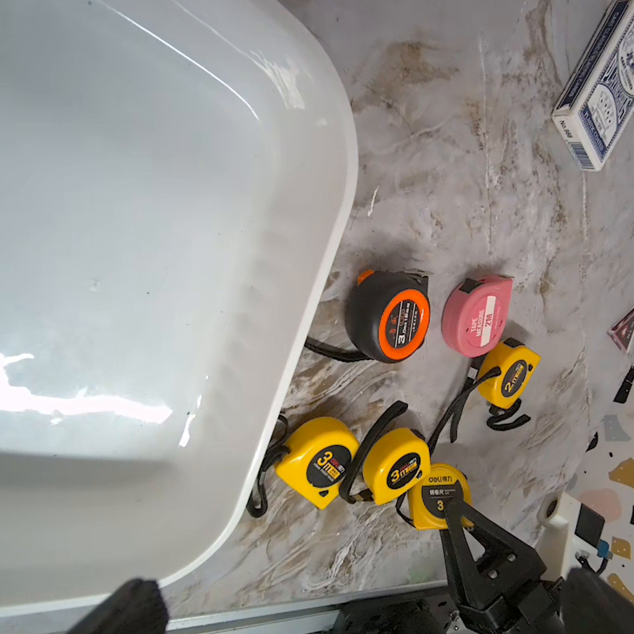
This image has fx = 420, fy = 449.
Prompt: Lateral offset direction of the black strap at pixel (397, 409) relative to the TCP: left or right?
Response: Right.

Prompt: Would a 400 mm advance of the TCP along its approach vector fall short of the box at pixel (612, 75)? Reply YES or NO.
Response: NO.

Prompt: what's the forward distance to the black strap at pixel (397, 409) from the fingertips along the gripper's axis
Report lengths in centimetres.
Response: Approx. 20.6 cm.

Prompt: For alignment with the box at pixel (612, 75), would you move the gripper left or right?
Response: Right.

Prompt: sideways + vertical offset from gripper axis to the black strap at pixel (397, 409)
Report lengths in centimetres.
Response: 2.6 cm right, 8.6 cm down.

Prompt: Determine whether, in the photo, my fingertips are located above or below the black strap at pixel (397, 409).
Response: Below.

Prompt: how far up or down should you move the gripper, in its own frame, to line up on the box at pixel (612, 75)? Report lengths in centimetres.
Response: 12.6 cm up.

